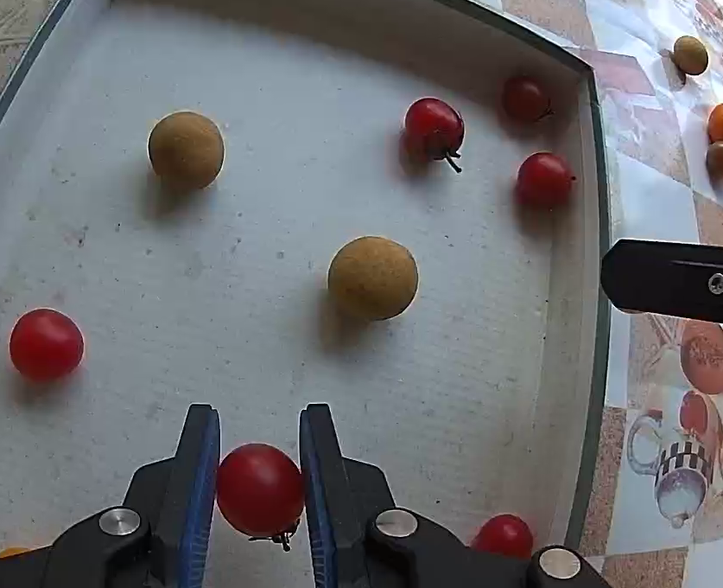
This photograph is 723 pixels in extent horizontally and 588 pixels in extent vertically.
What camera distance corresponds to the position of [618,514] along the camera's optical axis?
20.0 cm

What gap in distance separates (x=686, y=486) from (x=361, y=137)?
22.4cm

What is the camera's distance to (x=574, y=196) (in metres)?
0.21

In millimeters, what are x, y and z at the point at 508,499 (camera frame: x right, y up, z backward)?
(56, -74, -181)

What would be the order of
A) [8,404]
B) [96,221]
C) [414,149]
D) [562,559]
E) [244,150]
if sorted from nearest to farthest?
[562,559], [8,404], [96,221], [244,150], [414,149]

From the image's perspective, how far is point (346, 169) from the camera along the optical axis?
7.47 inches

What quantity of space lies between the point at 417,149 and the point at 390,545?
149 mm

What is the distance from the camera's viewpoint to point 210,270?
0.16 metres

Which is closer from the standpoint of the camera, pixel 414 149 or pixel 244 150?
pixel 244 150

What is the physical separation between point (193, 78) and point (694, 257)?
176mm

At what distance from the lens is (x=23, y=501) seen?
0.13 m

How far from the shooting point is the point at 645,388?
0.717 ft

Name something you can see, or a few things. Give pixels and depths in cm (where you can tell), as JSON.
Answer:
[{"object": "red cherry tomato", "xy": [259, 489], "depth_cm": 10.9}, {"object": "white tray", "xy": [589, 246], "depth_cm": 19.0}, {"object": "small orange-yellow fruit", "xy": [11, 552]}]

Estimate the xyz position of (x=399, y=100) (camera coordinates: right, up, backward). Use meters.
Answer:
(0.017, 0.077, -0.206)

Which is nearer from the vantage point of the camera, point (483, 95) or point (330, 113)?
point (330, 113)

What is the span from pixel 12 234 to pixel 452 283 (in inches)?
6.07

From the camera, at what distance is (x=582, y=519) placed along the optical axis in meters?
0.15

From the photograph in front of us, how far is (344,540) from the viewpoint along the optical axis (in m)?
0.08
